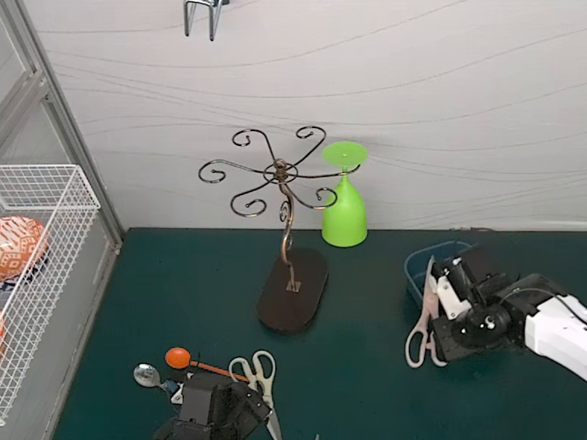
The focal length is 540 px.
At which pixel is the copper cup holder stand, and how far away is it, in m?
(292, 298), 1.108 m
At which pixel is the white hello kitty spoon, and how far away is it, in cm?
(147, 375), 98.8 cm
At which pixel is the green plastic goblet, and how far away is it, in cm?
(345, 212), 94.5 cm
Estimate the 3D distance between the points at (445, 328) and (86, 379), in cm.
67.2
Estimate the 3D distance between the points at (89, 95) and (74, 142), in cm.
9.9
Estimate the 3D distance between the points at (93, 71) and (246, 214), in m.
0.445
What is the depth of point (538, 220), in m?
1.236
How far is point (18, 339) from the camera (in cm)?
63.1
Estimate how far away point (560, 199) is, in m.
1.211
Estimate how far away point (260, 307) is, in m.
1.086
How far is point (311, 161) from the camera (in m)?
0.908
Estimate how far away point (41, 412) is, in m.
0.971
